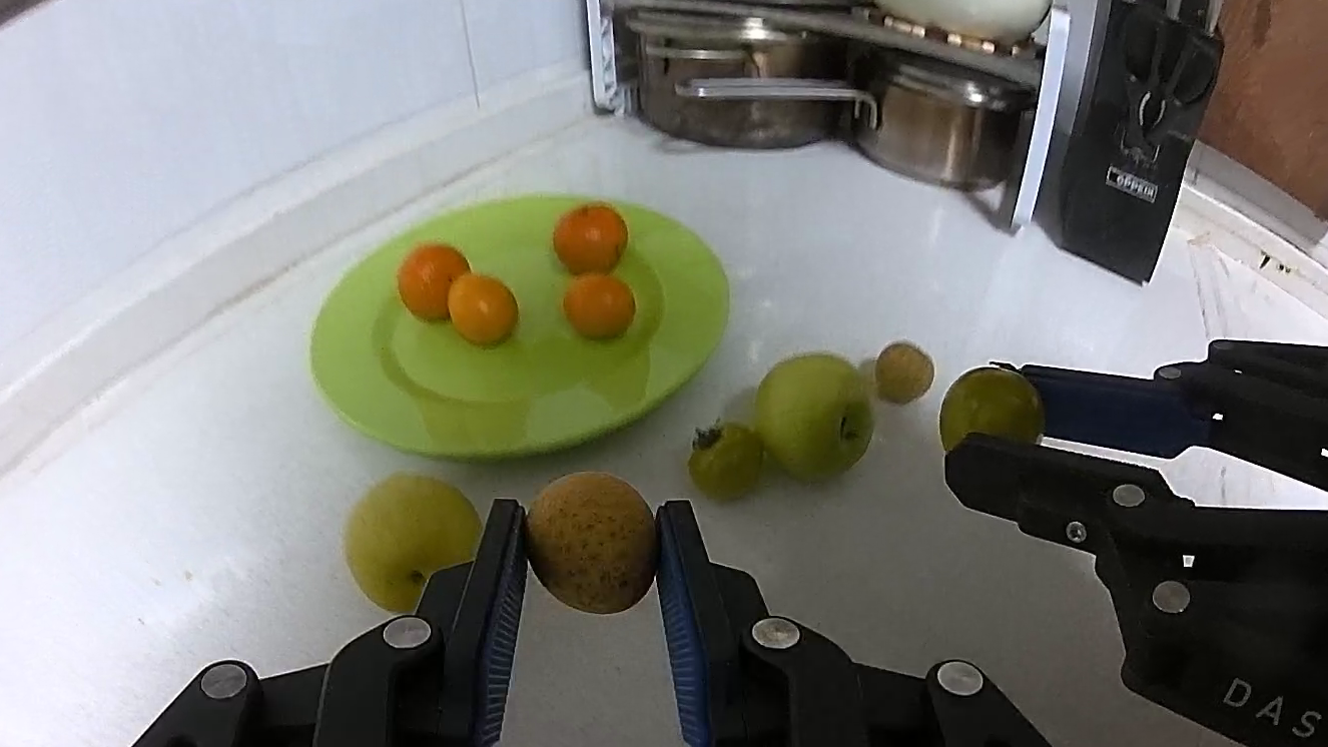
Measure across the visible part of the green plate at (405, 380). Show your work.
Physical span ≈ 21.5 cm
Edges: (310, 352), (728, 300)
Apparent span = √((728 − 310)² + (352 − 300)²) = 421 px
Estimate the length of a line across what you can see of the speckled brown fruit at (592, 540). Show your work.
Physical span ≈ 2.7 cm
Edges: (592, 473), (592, 612)
Apparent span = 612 − 473 = 139 px
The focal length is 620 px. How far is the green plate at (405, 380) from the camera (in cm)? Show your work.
Depth = focal length × physical span / apparent span = 620 × 21.5 / 421 = 31.7 cm
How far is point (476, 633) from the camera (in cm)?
8.1
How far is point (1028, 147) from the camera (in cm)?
32.0
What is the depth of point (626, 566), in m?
0.108
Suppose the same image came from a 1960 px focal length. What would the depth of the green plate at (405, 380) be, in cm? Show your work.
Depth = focal length × physical span / apparent span = 1960 × 21.5 / 421 = 100.1 cm
